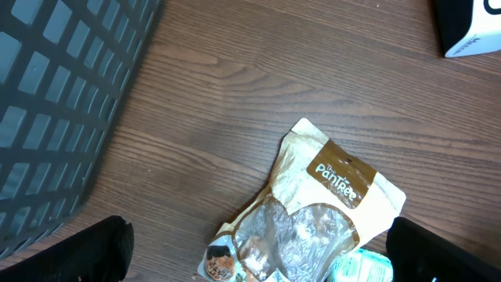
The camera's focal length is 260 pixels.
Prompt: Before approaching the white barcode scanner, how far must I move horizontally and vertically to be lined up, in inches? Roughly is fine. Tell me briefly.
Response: Approximately 10 in right and 3 in up.

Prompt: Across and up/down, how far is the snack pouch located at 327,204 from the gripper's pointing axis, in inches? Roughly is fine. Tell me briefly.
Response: You'd move 3 in right and 5 in down.

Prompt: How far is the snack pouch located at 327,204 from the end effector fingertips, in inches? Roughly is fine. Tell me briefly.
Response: Something like 8 in.

